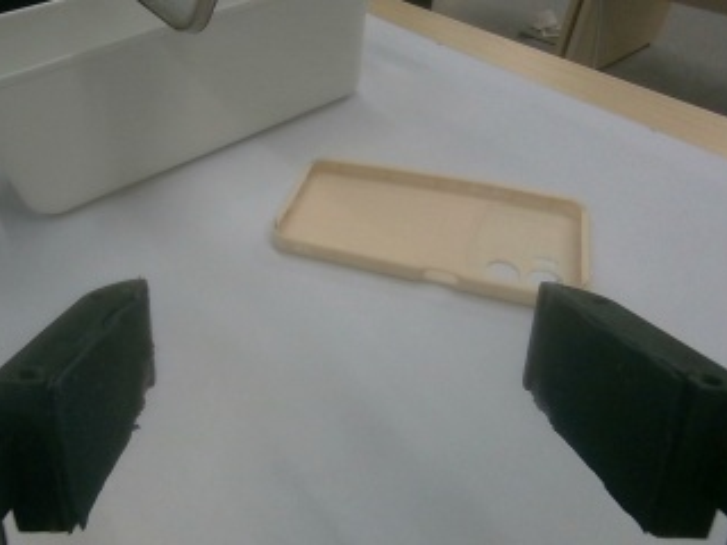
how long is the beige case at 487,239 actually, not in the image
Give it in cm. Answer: Somewhere around 17.0 cm.
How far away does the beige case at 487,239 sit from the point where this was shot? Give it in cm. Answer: Somewhere near 27.8 cm.
